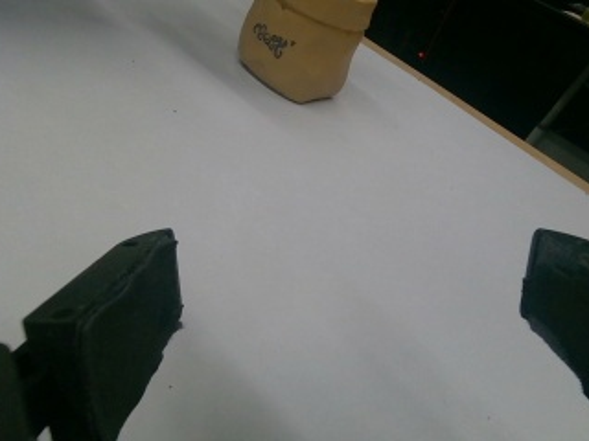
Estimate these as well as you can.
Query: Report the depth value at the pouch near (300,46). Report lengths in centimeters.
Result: About 26.4 cm
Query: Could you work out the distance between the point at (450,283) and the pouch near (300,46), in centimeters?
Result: About 17.8 cm
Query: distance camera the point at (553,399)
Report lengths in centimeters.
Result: About 16.2 cm
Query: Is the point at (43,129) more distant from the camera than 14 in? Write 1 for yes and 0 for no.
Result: 0
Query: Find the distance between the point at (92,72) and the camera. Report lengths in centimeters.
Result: About 23.8 cm
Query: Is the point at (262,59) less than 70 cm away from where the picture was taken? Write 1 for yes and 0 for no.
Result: 1
